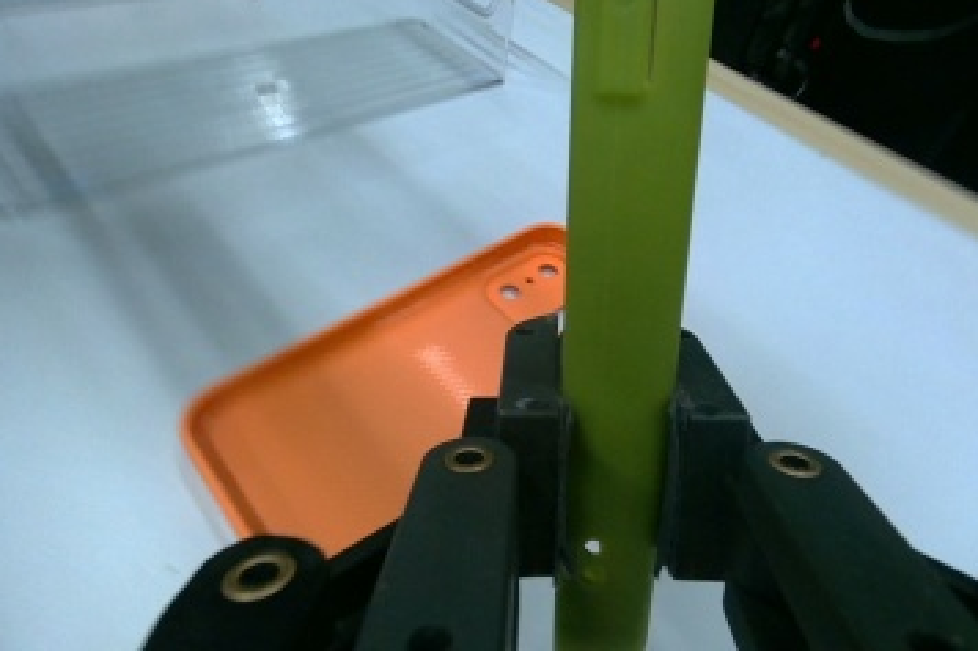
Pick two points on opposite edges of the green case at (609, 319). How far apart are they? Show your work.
Physical span: about 1.4 cm
Endpoints: (565, 318), (681, 323)
Span in pixels = sqrt((681 - 565)^2 + (323 - 318)^2) = 116 px
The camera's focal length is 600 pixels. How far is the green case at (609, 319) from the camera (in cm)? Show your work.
Depth = focal length * physical span / span in pixels = 600 * 1.4 / 116 = 7.2 cm
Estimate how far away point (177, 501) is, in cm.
16.1
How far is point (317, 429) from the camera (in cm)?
17.8
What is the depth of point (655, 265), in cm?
7.1
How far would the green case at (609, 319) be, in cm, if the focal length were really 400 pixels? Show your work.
Depth = focal length * physical span / span in pixels = 400 * 1.4 / 116 = 4.8 cm
